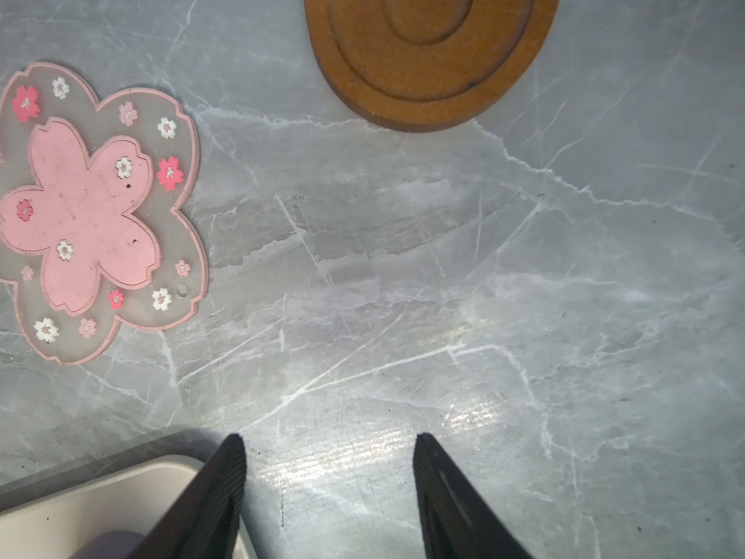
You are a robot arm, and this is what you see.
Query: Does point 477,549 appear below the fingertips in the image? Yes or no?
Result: yes
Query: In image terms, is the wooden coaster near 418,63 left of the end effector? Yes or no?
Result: no
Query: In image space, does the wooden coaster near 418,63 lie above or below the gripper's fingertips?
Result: above
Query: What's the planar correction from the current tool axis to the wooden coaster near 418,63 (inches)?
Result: right by 1.7 inches and up by 4.0 inches
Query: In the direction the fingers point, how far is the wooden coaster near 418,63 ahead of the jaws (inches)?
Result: roughly 4.1 inches
